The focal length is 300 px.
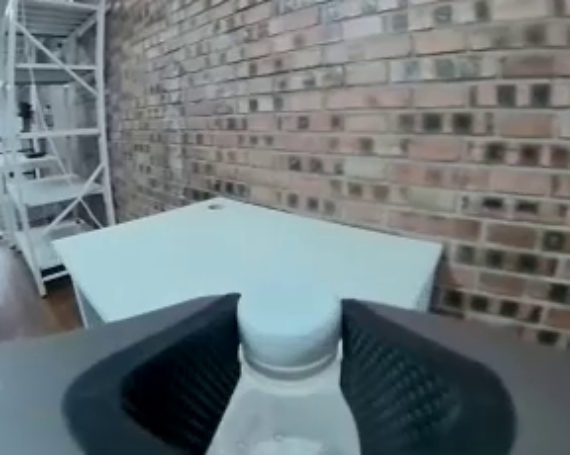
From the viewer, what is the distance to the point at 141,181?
1.612 m

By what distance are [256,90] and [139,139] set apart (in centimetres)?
94.9

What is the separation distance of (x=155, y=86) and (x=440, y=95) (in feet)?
4.228

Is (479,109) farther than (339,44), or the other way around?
(339,44)

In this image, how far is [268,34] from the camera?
79.6cm

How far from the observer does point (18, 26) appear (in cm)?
114.7

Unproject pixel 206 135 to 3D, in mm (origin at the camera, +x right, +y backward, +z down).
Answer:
(-313, -1117, -356)

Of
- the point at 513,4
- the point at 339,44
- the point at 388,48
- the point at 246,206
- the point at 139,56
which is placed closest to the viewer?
the point at 513,4

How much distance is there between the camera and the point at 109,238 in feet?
2.501

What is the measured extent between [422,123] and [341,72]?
254 mm

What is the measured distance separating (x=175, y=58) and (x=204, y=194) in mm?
628

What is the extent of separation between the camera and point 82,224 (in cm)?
220.5

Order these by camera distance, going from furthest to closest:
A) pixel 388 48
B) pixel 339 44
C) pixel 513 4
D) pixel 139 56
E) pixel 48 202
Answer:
pixel 48 202 > pixel 139 56 > pixel 339 44 > pixel 388 48 > pixel 513 4

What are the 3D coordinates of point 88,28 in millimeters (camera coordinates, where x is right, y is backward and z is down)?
(-1572, -1716, -1461)

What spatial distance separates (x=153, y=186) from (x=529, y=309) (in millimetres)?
1632

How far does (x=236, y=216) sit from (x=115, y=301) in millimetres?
490

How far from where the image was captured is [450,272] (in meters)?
0.695

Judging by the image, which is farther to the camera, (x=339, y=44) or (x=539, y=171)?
(x=339, y=44)

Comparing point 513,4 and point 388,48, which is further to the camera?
point 388,48

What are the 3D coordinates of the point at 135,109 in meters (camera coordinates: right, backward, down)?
(-0.846, -1.465, -0.625)

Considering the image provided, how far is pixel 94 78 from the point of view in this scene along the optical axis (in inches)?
66.43

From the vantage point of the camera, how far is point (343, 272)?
61.3cm

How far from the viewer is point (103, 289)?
1.764 ft
